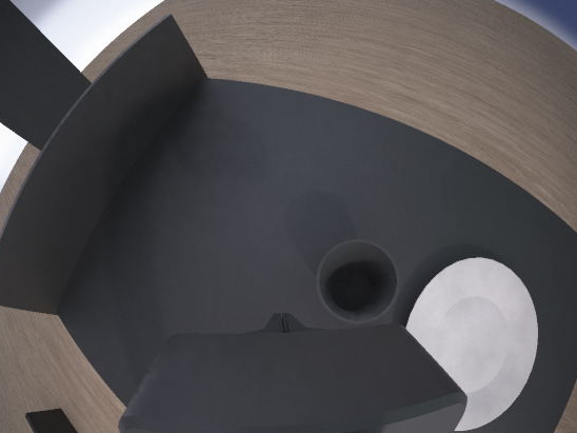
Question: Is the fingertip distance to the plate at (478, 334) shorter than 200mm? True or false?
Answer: False

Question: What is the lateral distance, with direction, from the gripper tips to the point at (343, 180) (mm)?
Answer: 109mm right

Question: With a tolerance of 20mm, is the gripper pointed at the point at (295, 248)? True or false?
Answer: False

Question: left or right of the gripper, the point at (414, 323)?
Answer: Right

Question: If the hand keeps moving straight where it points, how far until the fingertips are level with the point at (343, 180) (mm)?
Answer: 229mm

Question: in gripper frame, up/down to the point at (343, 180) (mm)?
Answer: 101mm up

